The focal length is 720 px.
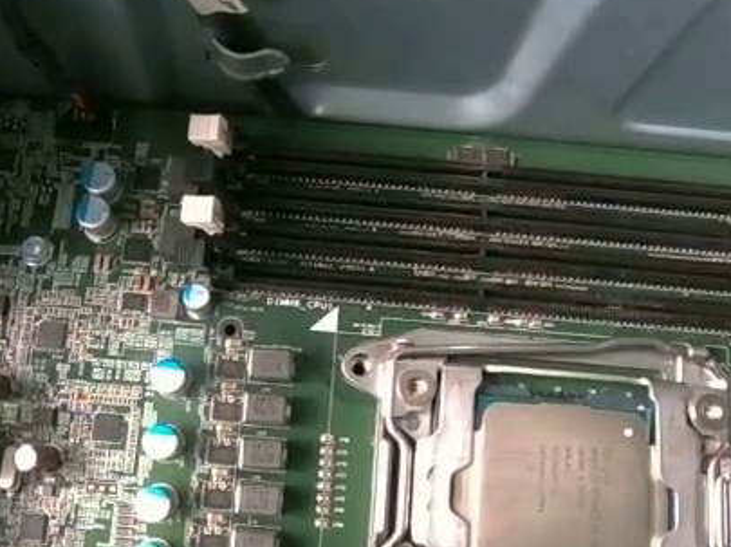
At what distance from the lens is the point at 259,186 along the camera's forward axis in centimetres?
17.8

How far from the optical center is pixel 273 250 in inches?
6.93

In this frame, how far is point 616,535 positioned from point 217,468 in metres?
0.091

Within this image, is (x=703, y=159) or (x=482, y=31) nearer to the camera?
(x=482, y=31)

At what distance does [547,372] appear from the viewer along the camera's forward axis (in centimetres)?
17.1

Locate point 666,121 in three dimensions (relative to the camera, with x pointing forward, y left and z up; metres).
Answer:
(0.186, -0.074, 0.037)

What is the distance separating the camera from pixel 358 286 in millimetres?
177

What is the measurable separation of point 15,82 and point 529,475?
0.157 m

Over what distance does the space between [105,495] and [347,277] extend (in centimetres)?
7.7

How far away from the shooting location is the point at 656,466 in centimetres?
16.6

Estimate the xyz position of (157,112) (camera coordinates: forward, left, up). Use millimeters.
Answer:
(185, 54, 42)

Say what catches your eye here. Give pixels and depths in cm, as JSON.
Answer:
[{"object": "cpu cover", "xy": [448, 482], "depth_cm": 16.0}]

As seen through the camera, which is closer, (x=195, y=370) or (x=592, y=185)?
(x=195, y=370)

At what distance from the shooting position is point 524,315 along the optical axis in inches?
7.03

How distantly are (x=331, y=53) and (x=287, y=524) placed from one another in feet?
0.359

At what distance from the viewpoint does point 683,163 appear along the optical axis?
0.636ft

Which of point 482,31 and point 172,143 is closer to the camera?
point 482,31

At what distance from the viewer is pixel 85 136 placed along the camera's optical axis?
0.181 m
